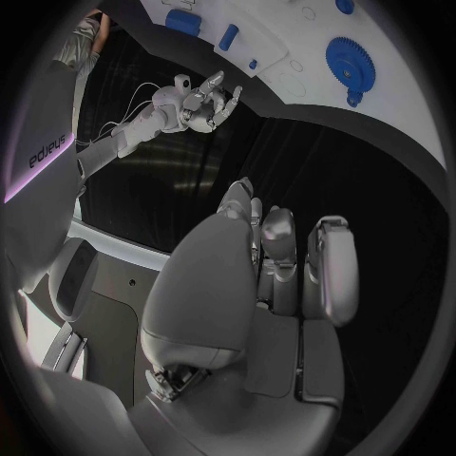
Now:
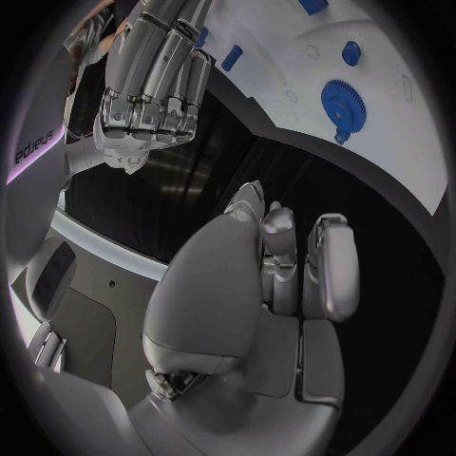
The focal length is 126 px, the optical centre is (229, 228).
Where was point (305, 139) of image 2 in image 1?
[315, 110]
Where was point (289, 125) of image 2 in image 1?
[298, 99]
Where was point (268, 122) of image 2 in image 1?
[275, 100]
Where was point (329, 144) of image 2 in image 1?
[341, 112]
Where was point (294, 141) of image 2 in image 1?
[305, 115]
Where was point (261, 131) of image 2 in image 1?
[269, 112]
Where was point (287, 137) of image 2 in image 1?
[296, 112]
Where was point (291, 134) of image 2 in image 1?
[300, 108]
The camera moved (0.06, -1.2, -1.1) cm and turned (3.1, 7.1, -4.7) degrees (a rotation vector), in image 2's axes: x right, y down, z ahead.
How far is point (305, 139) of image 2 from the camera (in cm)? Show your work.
Same point in image 1: (315, 110)
Lens distortion: too large to triangulate
Depth by eye ~ 24.2 cm
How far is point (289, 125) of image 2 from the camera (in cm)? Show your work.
Same point in image 1: (298, 99)
Lens distortion: too large to triangulate
Depth by eye ~ 25.2 cm
